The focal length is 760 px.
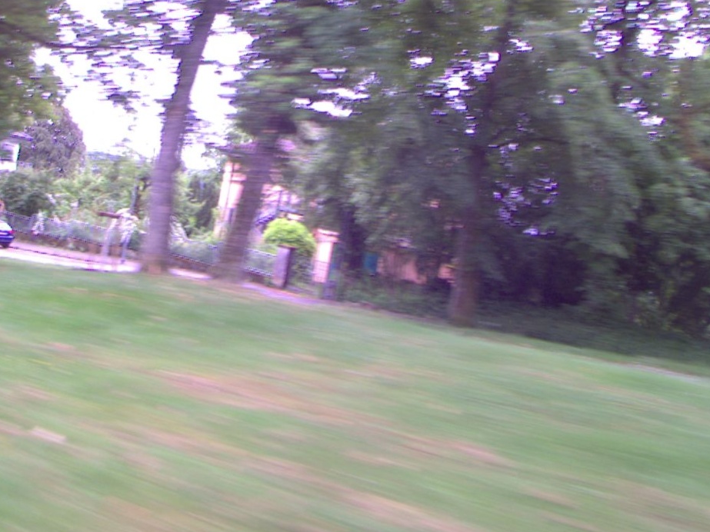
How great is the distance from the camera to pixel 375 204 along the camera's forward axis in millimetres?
25661

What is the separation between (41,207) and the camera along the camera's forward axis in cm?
4470

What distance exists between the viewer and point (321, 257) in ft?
124

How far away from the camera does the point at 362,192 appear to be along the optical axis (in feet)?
80.8

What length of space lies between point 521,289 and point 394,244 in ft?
17.2

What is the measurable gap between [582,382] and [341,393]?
2.41m

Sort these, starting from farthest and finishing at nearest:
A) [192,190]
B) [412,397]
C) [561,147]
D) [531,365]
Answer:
[192,190] > [561,147] > [531,365] > [412,397]

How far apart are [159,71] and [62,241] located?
31.0 metres

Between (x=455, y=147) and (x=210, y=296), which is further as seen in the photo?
(x=455, y=147)

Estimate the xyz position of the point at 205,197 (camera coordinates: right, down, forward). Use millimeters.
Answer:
(-10281, -4548, 51243)

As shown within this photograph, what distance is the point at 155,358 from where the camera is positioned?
22.1ft

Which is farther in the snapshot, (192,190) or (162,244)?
(192,190)

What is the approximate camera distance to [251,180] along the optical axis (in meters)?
11.9

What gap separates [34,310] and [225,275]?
13.2ft

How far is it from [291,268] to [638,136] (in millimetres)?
17489

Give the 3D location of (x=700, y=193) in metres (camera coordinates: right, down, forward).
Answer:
(10.85, -2.21, 25.12)

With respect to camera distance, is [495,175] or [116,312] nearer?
[116,312]

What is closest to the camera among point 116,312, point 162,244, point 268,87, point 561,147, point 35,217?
point 116,312

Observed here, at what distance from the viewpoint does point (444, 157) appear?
813 inches

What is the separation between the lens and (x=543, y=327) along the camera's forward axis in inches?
1033

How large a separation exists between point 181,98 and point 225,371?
729 centimetres

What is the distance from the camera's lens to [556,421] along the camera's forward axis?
5.70m

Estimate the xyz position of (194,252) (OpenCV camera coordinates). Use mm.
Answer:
(-7862, -613, 36348)
